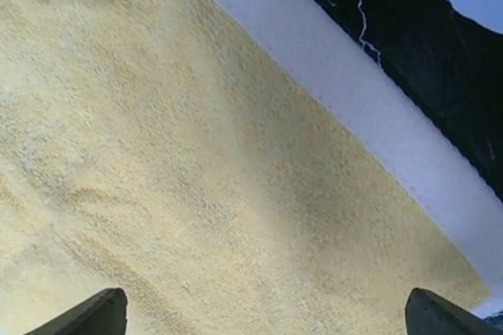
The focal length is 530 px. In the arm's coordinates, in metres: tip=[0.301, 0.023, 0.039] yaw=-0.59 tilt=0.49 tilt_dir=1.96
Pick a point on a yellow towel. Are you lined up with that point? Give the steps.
Yellow towel: at (62, 130)
Where the gripper would land: (300, 246)
Offset right in the picture ~ -0.089 m
Offset up in the picture ~ 0.026 m
Picture right, in the arm's axes = (cos(yaw), sin(yaw)) = (cos(-0.59), sin(-0.59)) = (0.831, -0.556)
Picture up, in the arm's axes = (-sin(yaw), cos(yaw)) = (0.556, 0.831)
Move = offset right * picture right + offset up * picture up = -0.089 * (0.831, -0.556) + 0.026 * (0.556, 0.831) = (-0.060, 0.071) m
New position = tip + move = (0.301, 0.023) + (-0.060, 0.071) = (0.241, 0.094) m
Distance to move = sqrt((-0.060)**2 + 0.071**2) = 0.093 m
Lined up (within 0.02 m)? 0.093 >= 0.02, so no
